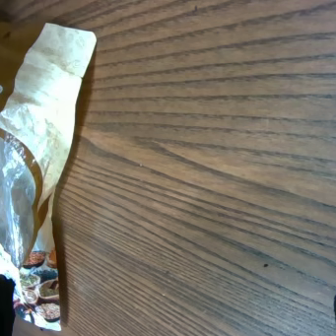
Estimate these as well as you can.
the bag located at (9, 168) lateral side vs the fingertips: Left
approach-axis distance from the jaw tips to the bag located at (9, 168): 11 cm
